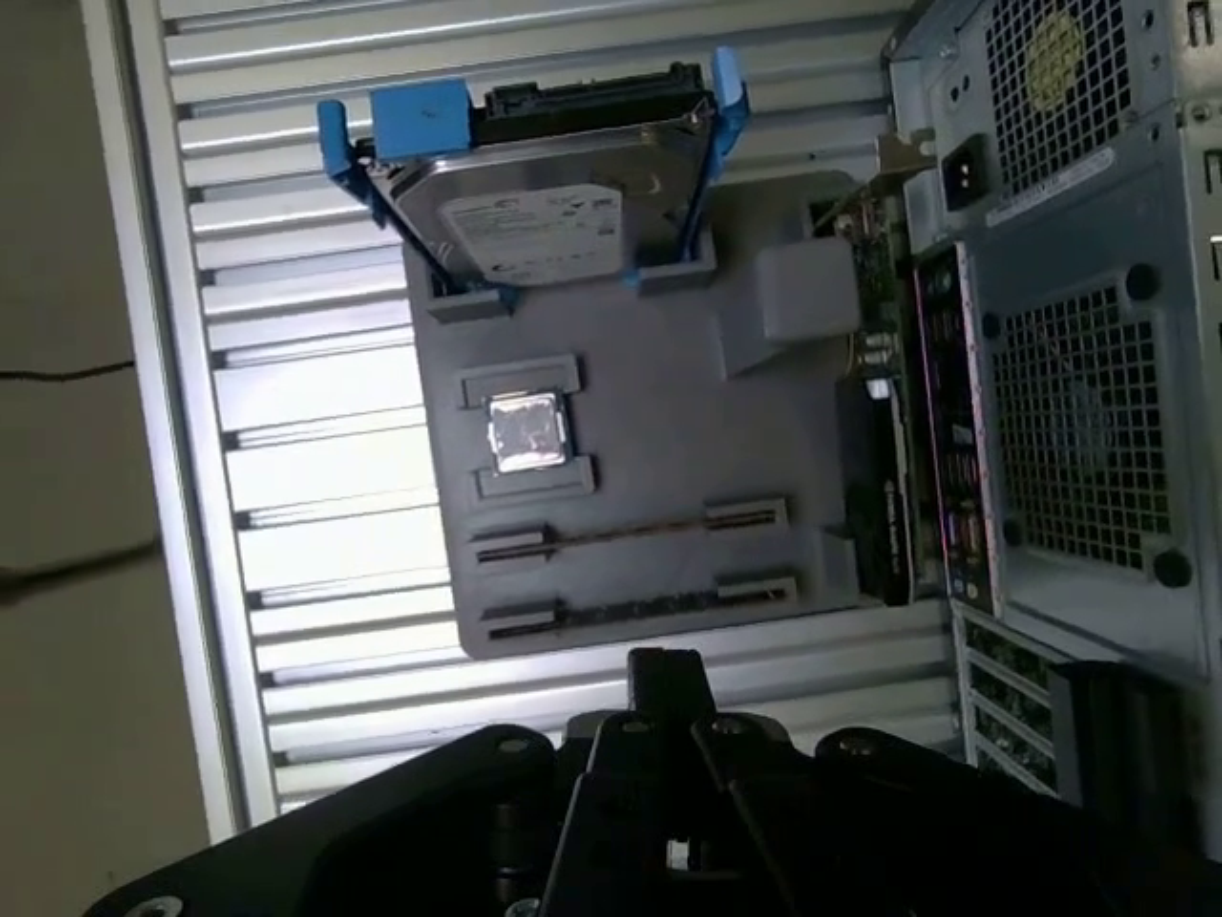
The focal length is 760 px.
I'm curious how wide the small square processor chip is. Give it in cm.
Answer:
About 3.7cm.
For this photo, is the ram or the hard drive closer to the camera?
Answer:
The hard drive sits closer.
Compute the depth of the grey parts tray in camera coordinates. Give it in cm.
Answer:
Approximately 35.7cm.
